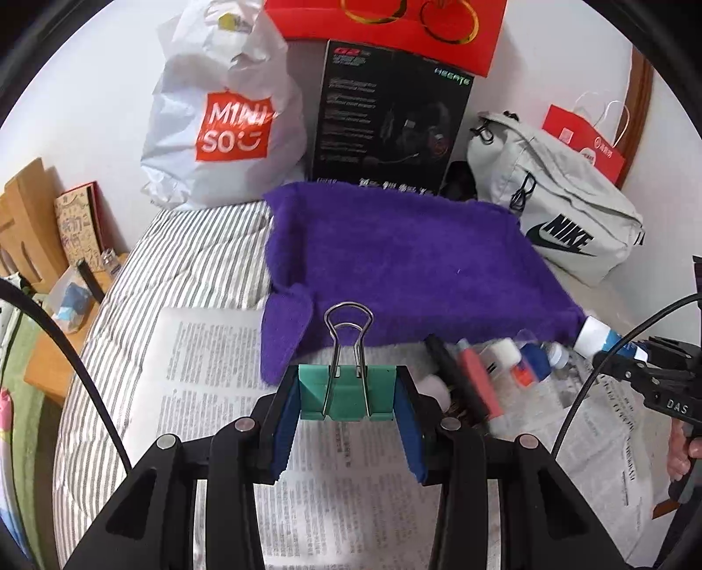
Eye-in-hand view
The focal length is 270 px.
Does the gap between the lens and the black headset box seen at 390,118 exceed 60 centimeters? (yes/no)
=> No
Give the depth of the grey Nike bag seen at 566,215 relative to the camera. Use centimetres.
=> Approximately 29.8 centimeters
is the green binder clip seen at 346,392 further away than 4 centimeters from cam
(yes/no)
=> Yes
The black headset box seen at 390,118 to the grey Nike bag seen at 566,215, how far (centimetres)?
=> Approximately 30.6 centimeters
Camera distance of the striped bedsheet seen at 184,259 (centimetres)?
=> Approximately 25.4 centimeters
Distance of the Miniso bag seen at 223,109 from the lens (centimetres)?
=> Approximately 21.6 centimeters
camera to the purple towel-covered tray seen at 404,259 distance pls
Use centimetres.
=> Approximately 28.8 centimeters
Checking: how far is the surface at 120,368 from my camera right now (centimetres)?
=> Approximately 16.0 centimeters
